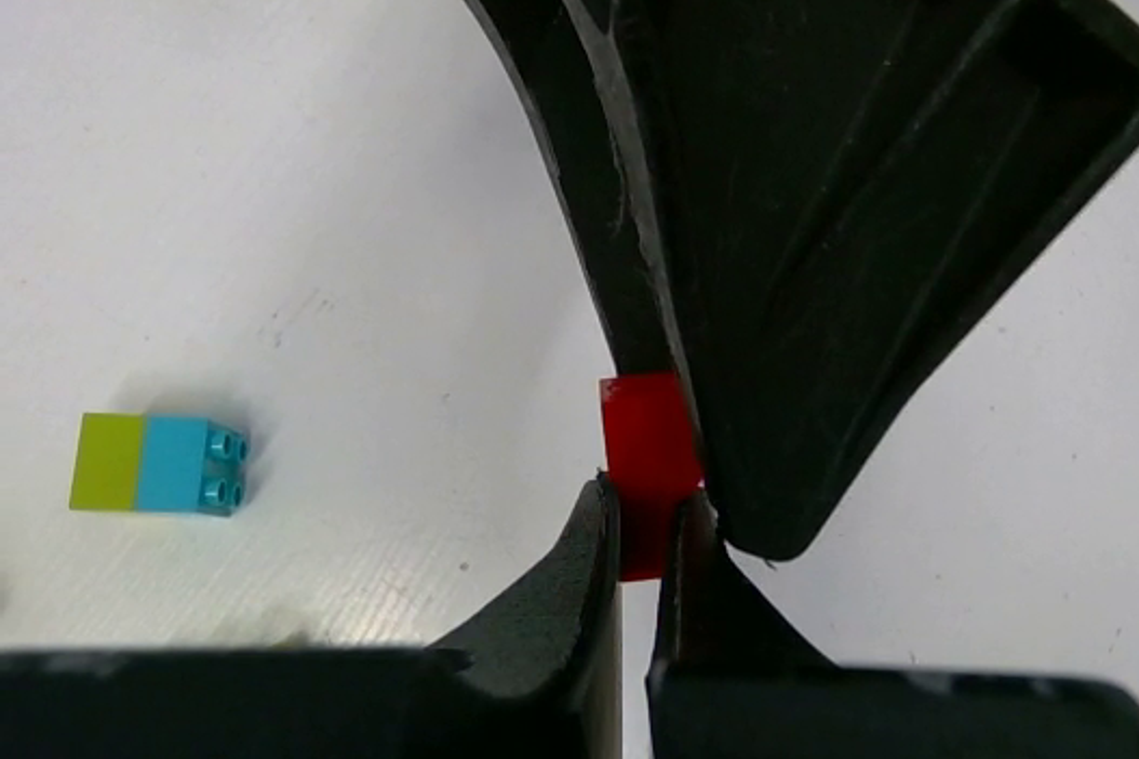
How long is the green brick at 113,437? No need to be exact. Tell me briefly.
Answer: It measures roughly 3 cm.
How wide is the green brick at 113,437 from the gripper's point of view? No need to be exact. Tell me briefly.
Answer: The green brick at 113,437: about 2 cm.
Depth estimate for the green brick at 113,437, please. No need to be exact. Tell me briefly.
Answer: Looks like 27 cm.
